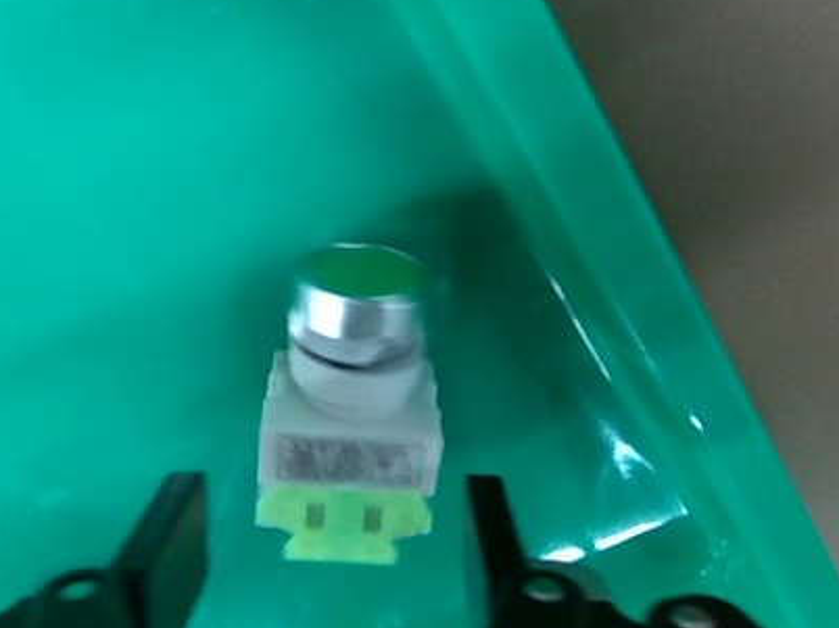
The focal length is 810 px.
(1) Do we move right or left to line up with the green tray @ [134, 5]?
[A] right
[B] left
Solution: [B] left
